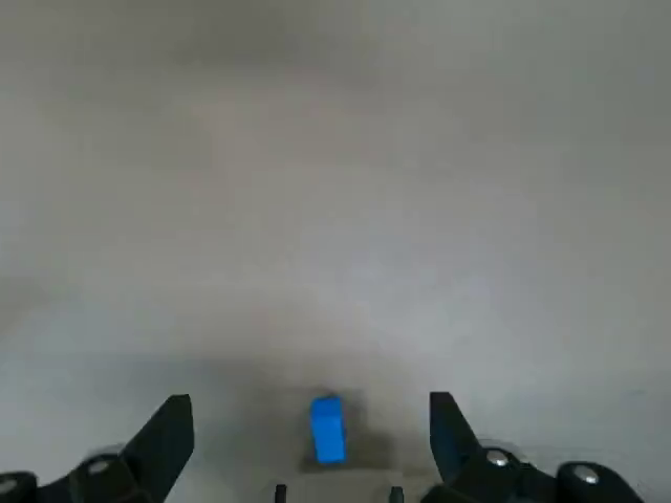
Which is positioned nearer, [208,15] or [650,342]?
[208,15]

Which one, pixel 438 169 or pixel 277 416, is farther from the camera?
pixel 277 416

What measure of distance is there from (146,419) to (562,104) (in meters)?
0.34

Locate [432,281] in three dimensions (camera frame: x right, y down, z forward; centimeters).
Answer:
(6.1, 1.8, 25.9)

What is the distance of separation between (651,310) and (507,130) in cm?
16.5

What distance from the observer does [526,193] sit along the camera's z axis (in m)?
0.24

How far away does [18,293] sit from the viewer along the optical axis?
25.2 cm

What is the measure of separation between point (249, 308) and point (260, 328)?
16 mm

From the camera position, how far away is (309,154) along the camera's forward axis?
22.9 cm

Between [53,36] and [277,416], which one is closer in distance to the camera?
[53,36]

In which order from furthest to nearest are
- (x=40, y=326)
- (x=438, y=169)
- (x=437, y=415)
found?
(x=40, y=326), (x=438, y=169), (x=437, y=415)

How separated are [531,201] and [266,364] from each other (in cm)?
19.8

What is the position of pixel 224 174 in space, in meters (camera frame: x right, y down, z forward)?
(-0.064, -0.045, 0.231)

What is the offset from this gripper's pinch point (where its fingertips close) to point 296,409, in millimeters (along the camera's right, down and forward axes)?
(-21, 57, 134)

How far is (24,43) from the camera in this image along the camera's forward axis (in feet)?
0.67

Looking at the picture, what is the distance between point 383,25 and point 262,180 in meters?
0.10

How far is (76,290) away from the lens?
25.3 cm

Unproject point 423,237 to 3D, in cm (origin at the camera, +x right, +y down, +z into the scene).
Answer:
(5.3, -1.0, 24.8)

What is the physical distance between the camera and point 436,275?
257 millimetres

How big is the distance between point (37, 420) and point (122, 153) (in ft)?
0.68

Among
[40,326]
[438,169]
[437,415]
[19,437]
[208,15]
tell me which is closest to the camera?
[437,415]

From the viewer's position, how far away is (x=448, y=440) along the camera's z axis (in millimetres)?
111

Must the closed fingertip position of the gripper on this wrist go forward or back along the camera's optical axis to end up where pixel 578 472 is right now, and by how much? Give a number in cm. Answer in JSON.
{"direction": "back", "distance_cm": 6.6}

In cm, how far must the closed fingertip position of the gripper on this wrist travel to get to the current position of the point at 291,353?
12.1

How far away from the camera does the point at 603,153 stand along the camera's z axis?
23.4 cm

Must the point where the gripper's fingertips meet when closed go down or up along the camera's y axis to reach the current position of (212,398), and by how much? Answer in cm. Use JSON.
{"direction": "down", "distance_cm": 4.8}

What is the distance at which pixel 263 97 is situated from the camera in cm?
21.7
